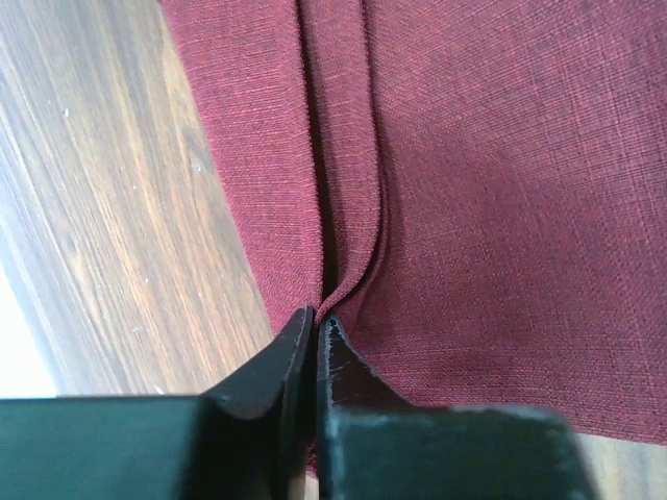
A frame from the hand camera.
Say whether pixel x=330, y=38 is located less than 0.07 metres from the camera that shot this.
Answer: no
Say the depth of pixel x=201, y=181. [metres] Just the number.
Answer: 0.197
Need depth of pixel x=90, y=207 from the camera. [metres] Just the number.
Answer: 0.260
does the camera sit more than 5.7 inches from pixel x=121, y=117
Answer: yes
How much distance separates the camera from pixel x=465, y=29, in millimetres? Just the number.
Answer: 119
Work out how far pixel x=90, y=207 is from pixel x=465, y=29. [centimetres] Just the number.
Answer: 24.6
